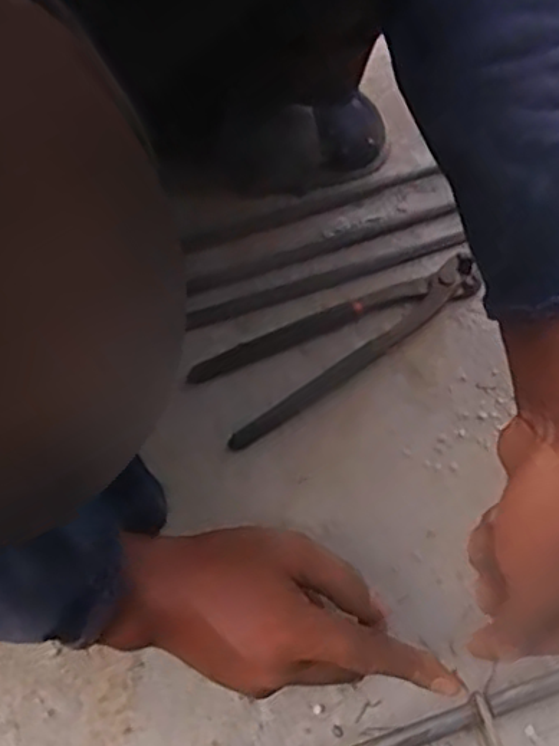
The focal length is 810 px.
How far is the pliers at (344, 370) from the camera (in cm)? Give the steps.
Opposite edges: (228, 439), (480, 285)
Physical size parallel to the image plane ≈ 21.7 cm
Apparent size = sqrt((480 - 228)^2 + (439 - 285)^2) = 295 px
Distance = focal length * physical size / apparent size = 810 * 21.7 / 295 = 59.6 cm
